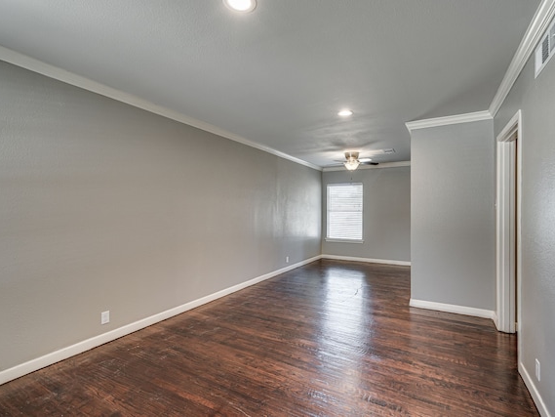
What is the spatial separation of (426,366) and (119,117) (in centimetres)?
384

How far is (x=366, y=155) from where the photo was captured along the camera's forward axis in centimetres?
592

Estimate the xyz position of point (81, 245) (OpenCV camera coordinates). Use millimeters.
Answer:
(-1846, 350, 2741)

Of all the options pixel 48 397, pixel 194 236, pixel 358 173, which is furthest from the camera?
pixel 358 173

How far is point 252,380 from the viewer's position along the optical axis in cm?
224

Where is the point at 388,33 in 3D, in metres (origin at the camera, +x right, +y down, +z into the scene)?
(0.75, -1.18, 1.84)

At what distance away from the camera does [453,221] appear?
3485mm

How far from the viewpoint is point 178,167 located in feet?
12.1

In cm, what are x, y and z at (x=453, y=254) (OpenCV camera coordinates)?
(228, 59, 349)

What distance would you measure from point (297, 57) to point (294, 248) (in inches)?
187

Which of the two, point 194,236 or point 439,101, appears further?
point 194,236

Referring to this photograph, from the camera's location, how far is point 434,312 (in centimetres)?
356

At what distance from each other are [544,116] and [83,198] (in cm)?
374

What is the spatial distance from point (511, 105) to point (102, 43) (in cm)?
343

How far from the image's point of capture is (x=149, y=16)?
1785 millimetres

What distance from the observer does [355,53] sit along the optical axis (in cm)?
211

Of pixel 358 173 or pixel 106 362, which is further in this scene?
pixel 358 173

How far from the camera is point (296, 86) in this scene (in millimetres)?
2714

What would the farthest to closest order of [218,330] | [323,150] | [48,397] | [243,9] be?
[323,150]
[218,330]
[48,397]
[243,9]

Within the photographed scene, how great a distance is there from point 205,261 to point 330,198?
453cm

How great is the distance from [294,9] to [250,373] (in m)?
2.67

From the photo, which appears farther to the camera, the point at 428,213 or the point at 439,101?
the point at 428,213

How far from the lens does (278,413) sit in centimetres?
186
